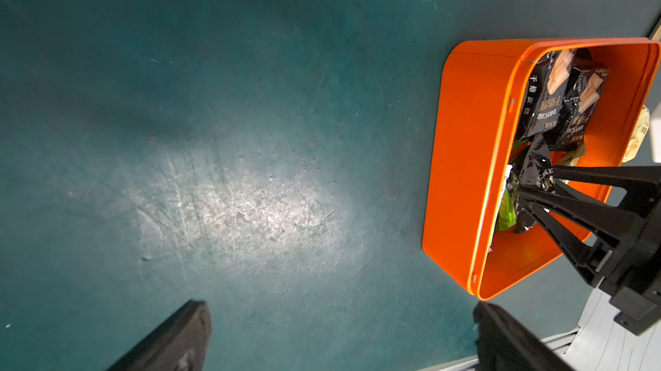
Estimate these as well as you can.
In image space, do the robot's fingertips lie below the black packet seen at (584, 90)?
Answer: Yes
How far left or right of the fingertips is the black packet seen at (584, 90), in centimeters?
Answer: Right by 20.4 centimeters
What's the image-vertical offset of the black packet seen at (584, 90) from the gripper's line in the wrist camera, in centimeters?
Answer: Up by 3.3 centimeters
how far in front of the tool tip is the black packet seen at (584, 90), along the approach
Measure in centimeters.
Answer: 17.5 centimeters
